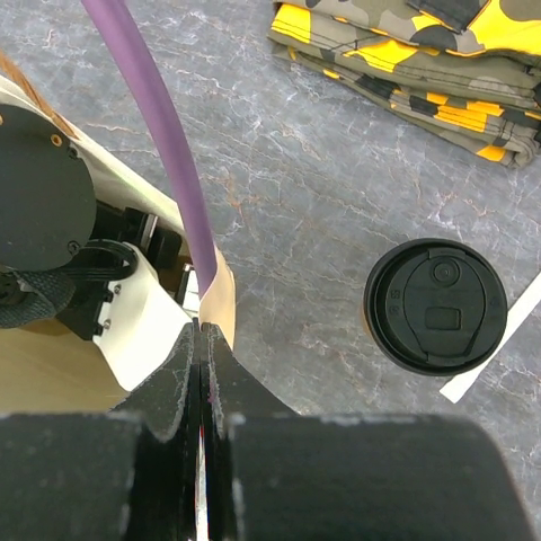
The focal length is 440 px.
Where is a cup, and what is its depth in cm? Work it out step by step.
Pixel: (435, 304)
Opposite edges: (425, 373), (445, 239)
Size in the image = sqrt((445 - 425)^2 + (373 - 239)^2) = 135 px
Real size ≈ 8.7 cm
Distance from the camera = focal length * real size / size in the image = 440 * 8.7 / 135 = 28.4 cm
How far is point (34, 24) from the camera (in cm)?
47.5
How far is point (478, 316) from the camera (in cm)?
26.9
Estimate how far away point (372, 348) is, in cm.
37.5
